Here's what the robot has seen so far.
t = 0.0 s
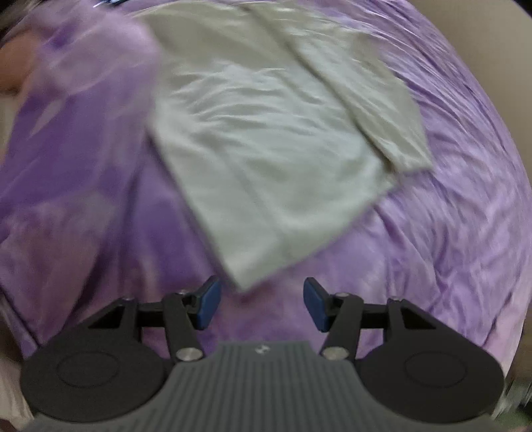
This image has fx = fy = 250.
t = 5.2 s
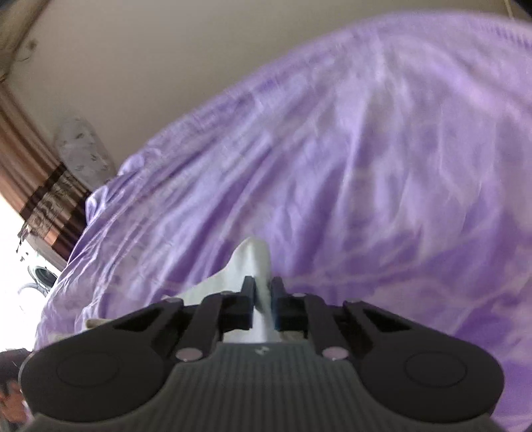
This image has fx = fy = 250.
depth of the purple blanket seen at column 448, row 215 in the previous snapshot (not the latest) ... 46.0cm
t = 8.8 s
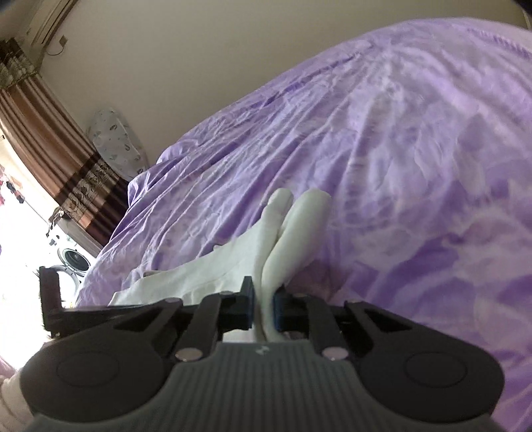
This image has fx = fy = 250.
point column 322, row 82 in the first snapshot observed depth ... 43.9cm
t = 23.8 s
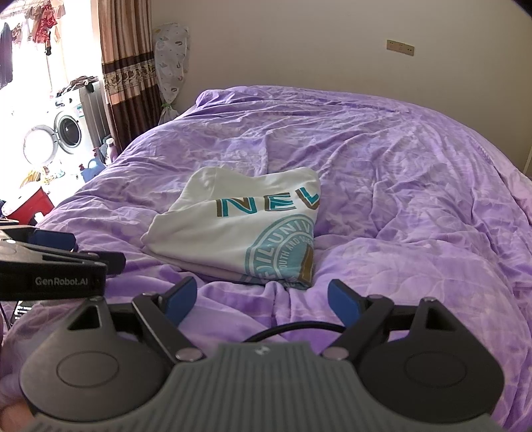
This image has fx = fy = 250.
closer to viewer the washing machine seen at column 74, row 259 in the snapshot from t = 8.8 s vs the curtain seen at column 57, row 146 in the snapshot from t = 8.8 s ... the curtain
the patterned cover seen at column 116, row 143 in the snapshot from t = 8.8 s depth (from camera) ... 167.1cm
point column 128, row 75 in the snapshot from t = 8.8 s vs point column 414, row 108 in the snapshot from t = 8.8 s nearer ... point column 414, row 108 in the snapshot from t = 8.8 s
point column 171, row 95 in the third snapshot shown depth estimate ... 158.1cm
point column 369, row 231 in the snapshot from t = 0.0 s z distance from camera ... 31.3cm
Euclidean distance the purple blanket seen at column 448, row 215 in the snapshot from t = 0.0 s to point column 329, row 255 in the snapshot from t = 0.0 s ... 41.6cm
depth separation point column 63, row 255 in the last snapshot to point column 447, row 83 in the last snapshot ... 135.4cm
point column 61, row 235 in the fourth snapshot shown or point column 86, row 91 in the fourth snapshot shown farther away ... point column 86, row 91 in the fourth snapshot shown
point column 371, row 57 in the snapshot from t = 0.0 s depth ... 50.2cm
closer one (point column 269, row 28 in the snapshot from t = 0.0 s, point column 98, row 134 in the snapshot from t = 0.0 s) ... point column 98, row 134 in the snapshot from t = 0.0 s
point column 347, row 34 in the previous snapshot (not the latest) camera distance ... 120.6cm
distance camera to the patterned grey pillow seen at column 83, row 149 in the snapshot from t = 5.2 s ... 145.8cm
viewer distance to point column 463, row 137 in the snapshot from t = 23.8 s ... 80.4cm
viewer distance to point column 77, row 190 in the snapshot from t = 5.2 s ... 147.7cm
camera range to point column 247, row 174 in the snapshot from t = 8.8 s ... 47.6cm
